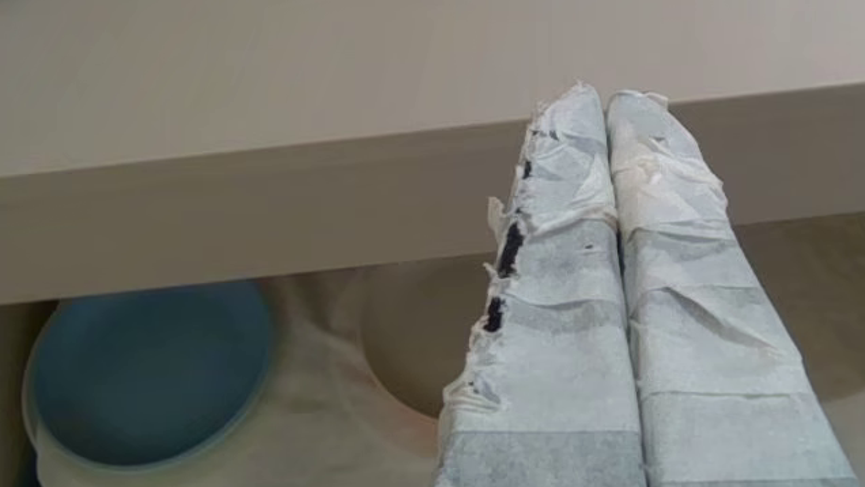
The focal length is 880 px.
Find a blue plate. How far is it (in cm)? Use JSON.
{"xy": [151, 358], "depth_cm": 74.4}
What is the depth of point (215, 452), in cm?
69.8
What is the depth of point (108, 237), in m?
0.371
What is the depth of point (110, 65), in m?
0.371
